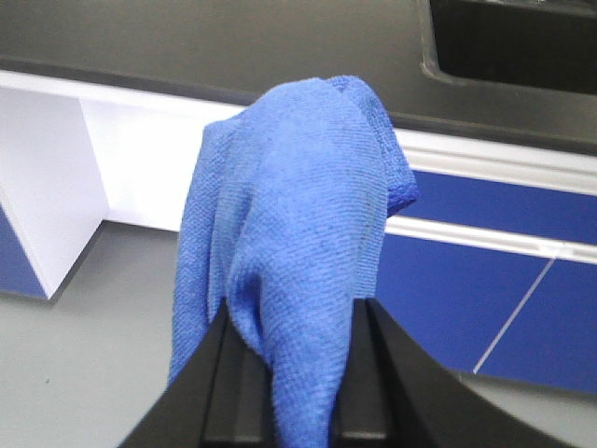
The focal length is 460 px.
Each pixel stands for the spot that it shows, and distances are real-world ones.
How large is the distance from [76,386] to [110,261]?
37.2 centimetres

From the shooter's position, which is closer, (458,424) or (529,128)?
(458,424)

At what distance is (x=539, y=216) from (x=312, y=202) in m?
0.749

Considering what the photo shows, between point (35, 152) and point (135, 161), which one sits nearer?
point (35, 152)

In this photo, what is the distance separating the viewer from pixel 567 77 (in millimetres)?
1080

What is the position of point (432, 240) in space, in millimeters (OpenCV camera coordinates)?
(229, 55, 814)

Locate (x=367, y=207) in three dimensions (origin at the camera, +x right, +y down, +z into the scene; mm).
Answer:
(16, 0, 115)

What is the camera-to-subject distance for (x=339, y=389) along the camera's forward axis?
0.088 m

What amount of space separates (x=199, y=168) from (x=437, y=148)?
57.3 cm

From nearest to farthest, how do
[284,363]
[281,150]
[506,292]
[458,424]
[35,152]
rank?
[458,424] < [284,363] < [281,150] < [506,292] < [35,152]

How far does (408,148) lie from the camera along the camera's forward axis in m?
0.691

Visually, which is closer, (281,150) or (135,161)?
(281,150)

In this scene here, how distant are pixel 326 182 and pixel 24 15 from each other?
854 millimetres

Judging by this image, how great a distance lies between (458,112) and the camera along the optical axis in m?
0.650

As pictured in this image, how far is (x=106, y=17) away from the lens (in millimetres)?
781

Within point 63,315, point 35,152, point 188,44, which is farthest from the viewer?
point 63,315

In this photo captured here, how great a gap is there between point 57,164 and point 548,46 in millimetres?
1145

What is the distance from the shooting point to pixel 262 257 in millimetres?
98

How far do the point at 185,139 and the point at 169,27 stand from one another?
442 millimetres

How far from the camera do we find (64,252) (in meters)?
1.194

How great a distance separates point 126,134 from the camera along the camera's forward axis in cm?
120.5

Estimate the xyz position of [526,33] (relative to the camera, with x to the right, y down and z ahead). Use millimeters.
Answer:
(494, -386, 1031)

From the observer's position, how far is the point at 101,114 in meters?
1.172
